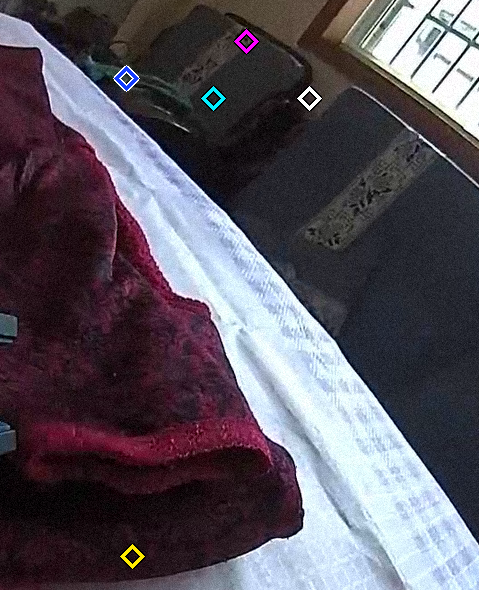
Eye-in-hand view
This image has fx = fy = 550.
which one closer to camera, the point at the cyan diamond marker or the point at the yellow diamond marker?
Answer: the point at the yellow diamond marker
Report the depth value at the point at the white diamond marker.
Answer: 1.62 m
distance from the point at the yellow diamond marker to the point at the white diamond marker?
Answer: 1.64 m
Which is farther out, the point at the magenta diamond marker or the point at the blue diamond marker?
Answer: the point at the magenta diamond marker
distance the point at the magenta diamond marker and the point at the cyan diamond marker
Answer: 0.23 m
